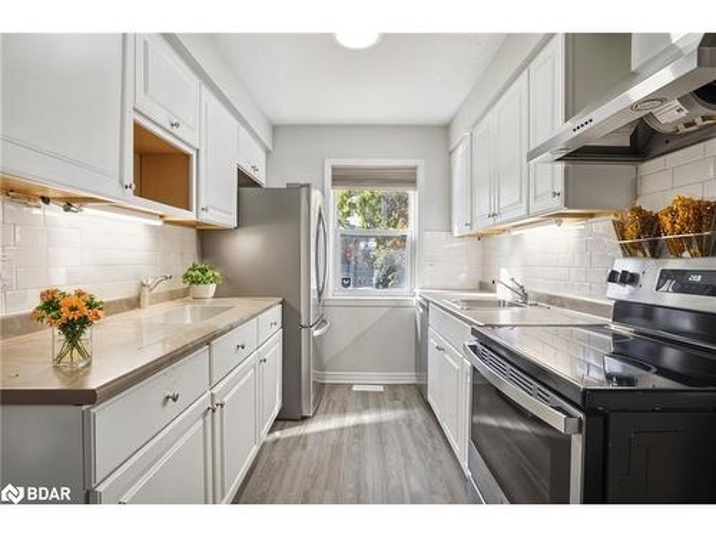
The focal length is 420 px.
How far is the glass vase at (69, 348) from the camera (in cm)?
105.7
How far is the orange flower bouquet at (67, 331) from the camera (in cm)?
102.7
